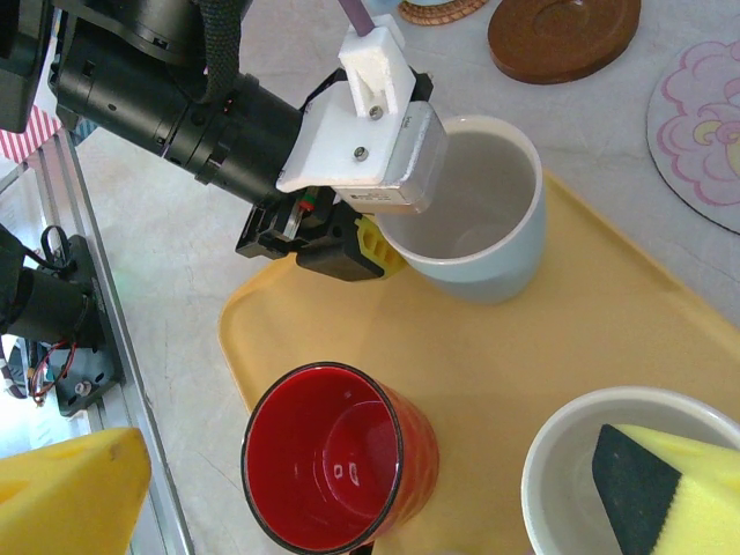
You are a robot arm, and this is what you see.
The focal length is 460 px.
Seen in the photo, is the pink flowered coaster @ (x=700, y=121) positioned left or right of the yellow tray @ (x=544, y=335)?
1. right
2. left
1.
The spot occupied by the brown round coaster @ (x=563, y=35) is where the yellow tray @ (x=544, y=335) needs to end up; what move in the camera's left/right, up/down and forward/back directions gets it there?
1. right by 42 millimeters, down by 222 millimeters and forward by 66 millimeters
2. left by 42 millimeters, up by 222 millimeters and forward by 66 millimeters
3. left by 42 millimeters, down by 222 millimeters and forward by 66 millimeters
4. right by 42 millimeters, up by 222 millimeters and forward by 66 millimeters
4.
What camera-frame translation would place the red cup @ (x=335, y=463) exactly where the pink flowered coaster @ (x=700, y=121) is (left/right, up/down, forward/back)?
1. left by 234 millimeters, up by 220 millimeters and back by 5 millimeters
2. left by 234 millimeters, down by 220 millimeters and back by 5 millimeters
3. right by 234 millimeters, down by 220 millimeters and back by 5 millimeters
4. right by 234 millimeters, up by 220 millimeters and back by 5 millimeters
4.
